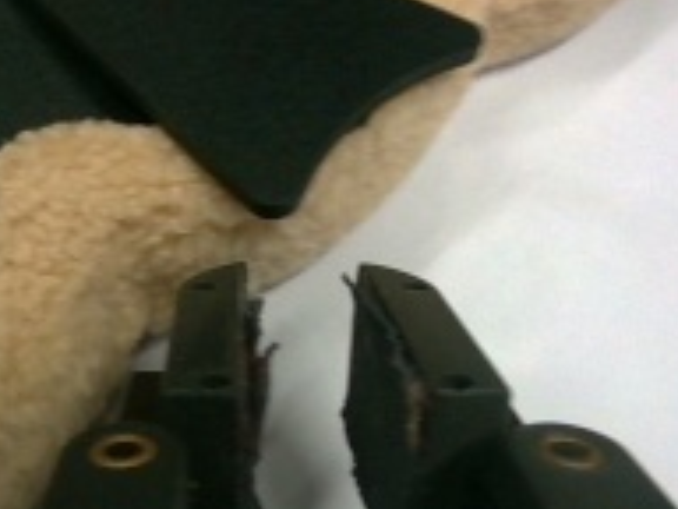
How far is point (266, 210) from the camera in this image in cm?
10.1

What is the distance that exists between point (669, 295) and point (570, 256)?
18mm

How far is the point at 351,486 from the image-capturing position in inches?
4.44

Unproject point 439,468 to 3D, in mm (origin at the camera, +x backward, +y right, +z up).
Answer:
(-75, 10, -21)

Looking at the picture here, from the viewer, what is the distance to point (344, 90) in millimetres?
113

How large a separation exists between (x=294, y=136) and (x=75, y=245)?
3.3 centimetres

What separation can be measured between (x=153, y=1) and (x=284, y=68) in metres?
0.026

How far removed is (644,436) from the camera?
0.126 m

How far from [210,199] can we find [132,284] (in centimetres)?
1.6

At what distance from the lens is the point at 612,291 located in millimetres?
141

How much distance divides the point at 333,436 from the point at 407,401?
0.136ft

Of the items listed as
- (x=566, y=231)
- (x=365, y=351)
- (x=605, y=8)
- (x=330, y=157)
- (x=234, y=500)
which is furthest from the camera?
(x=605, y=8)

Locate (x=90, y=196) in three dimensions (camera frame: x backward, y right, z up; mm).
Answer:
(-98, -33, 8)

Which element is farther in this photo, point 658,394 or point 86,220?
point 658,394

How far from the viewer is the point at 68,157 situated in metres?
0.102

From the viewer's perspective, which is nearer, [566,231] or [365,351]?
[365,351]

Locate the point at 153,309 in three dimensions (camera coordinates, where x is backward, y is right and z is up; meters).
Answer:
(-0.099, -0.025, -0.007)

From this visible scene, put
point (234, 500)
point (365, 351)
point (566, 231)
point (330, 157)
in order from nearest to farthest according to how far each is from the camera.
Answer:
point (234, 500) → point (365, 351) → point (330, 157) → point (566, 231)

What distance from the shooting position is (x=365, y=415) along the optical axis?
3.58 inches

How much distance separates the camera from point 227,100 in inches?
4.30

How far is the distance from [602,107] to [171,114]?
0.098m

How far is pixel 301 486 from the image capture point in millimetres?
111

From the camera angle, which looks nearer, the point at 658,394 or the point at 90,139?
the point at 90,139
